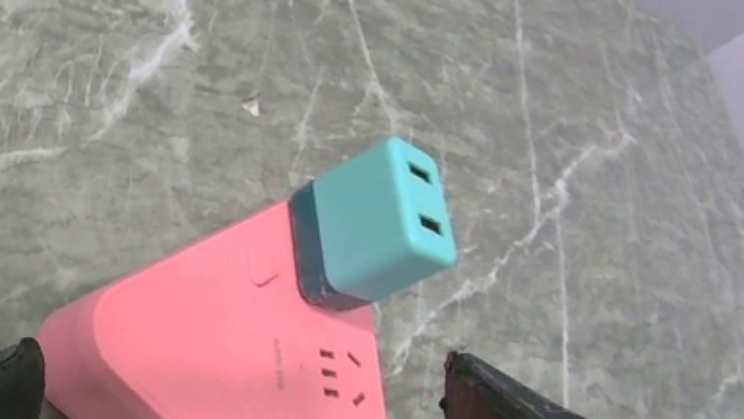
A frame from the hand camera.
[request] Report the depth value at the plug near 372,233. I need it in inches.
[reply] I'd say 8.1 in.
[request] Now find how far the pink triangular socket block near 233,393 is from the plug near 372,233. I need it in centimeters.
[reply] It comes to 6.2 cm.
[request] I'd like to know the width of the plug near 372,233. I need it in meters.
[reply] I'd say 0.051 m.
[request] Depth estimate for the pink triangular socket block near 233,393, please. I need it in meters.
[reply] It's about 0.190 m away.
